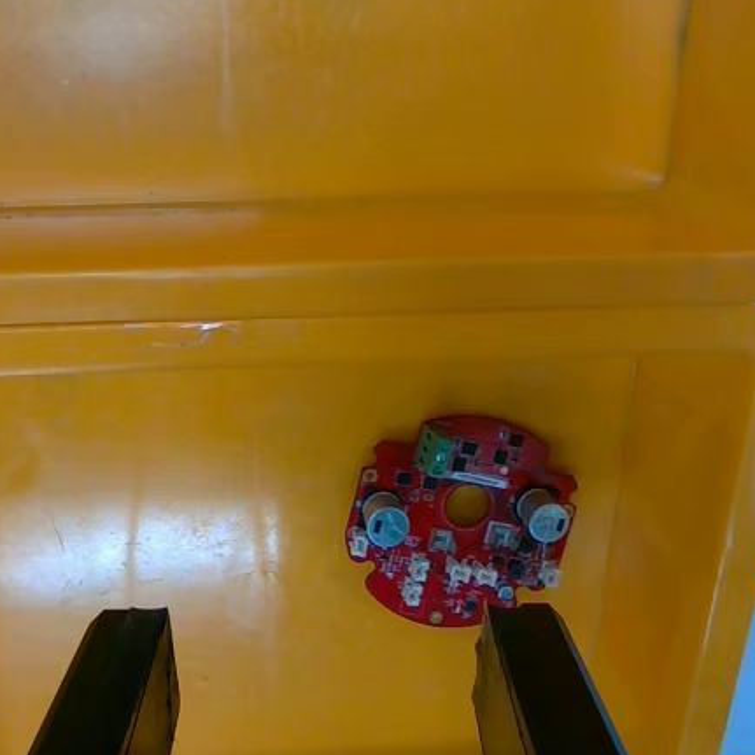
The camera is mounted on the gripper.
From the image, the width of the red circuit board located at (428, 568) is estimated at 8.9cm.
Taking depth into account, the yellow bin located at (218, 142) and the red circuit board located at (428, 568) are 18.4cm apart.
